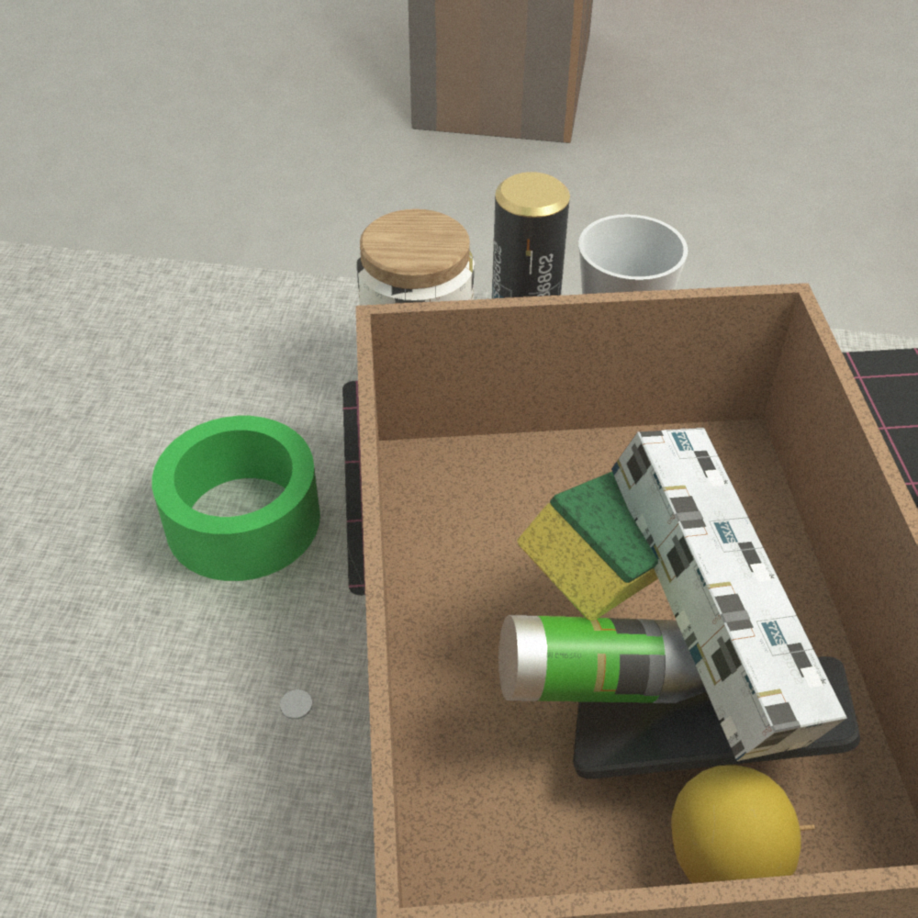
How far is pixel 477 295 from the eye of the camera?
36.39 inches

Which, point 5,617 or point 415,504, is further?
point 415,504

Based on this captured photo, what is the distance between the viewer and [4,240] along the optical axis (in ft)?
7.017

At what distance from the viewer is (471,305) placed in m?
0.726

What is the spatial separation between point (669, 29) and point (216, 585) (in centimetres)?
241.4

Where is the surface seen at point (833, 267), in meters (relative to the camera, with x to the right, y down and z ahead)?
(0.699, -0.358, 2.093)

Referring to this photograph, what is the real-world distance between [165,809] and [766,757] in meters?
0.323

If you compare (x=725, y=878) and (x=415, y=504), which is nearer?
(x=725, y=878)

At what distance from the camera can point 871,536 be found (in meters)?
0.647

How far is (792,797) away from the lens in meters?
0.618

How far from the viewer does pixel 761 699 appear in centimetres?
52.8

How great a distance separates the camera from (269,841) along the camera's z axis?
603 mm

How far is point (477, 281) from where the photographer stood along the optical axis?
205.9cm

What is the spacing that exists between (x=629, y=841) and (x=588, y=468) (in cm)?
27.2

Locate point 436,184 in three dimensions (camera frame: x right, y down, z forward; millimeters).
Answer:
(-46, -559, 2277)

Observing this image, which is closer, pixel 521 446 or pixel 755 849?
pixel 755 849

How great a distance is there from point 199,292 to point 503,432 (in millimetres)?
297
